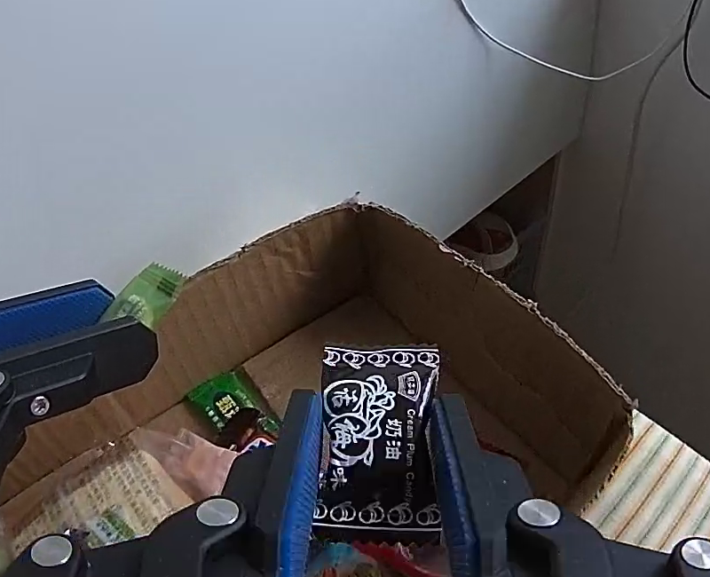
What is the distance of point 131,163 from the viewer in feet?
0.845

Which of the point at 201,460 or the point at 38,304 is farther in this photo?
the point at 201,460

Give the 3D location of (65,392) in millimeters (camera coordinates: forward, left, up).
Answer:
(114, 68, -25)

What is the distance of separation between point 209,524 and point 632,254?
26.01 inches

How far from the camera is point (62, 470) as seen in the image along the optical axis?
230 mm

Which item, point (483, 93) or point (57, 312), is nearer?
point (57, 312)

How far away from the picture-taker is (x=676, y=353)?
0.636 m

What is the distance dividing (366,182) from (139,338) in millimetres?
279

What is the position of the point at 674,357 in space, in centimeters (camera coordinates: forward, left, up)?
(64.4, -42.8, -9.6)

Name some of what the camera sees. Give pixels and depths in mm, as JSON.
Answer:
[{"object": "cardboard box", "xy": [508, 323], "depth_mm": 212}, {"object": "black cream plum candy", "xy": [378, 429], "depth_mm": 116}]

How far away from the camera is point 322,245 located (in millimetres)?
262

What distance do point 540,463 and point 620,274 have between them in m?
0.518

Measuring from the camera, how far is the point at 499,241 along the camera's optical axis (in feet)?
2.210

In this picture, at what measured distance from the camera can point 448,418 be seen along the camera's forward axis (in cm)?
10.8

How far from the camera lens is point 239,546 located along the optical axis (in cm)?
7.7

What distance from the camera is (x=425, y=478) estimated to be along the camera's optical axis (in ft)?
0.366

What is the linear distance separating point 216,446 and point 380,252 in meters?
0.120

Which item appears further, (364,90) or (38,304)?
(364,90)
